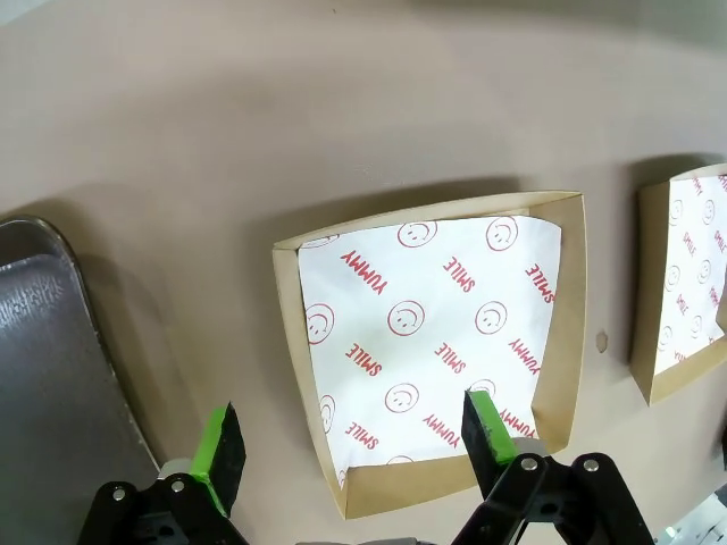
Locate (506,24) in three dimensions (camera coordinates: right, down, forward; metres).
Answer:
(0.069, -0.122, 0.163)

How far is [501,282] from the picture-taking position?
0.640 ft

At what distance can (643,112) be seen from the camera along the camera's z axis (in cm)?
18.8

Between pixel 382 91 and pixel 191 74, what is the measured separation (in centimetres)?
8.2

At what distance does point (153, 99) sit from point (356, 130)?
8.8 cm

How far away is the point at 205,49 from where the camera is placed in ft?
0.48

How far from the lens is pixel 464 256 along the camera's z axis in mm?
188

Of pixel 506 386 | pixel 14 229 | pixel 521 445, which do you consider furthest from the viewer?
pixel 506 386

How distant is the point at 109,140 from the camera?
0.483 feet

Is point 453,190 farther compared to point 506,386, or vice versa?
point 506,386

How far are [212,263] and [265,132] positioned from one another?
60 millimetres

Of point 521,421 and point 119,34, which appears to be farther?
point 521,421

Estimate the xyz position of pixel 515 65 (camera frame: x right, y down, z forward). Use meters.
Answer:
(0.072, -0.101, 0.169)

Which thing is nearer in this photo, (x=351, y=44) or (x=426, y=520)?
(x=351, y=44)

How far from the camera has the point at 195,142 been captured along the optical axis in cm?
15.5

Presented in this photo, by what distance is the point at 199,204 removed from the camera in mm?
162

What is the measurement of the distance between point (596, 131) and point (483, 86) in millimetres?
71

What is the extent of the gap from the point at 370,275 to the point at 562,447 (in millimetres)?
146

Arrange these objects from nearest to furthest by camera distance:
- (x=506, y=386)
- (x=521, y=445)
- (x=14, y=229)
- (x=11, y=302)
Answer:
(x=521, y=445) < (x=14, y=229) < (x=11, y=302) < (x=506, y=386)

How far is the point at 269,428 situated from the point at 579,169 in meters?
0.21

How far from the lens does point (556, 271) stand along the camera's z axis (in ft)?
0.61

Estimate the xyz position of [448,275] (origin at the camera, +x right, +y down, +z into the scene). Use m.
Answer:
(0.040, -0.001, 0.189)

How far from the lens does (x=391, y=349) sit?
0.20 m
